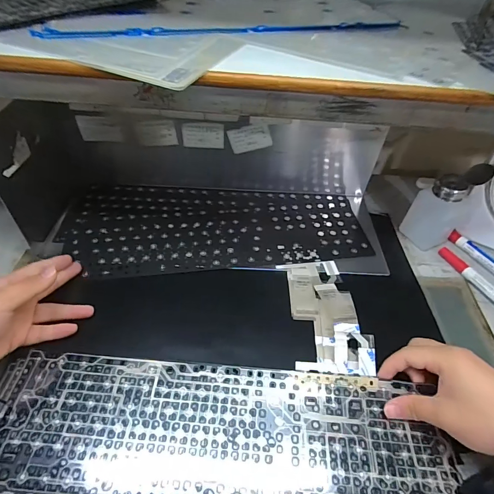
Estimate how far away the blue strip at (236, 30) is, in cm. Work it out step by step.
Endpoints: (31, 30), (398, 27)
Physical size: about 37.1 cm
Apparent size = sqrt((398 - 31)^2 + (30 - 27)^2) = 367 px
Focal length: about 340 px
Distance = focal length * physical size / apparent size = 340 * 37.1 / 367 = 34.4 cm
